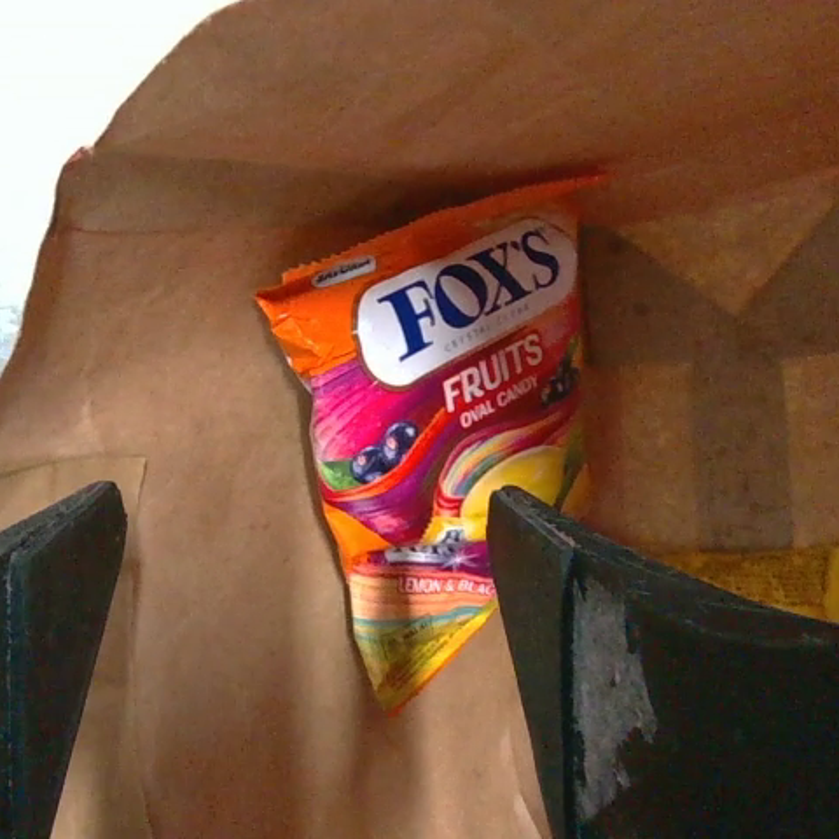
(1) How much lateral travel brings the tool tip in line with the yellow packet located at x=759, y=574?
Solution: Right by 17.3 centimetres
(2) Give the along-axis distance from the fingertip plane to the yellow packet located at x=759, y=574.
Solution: Around 4.2 centimetres
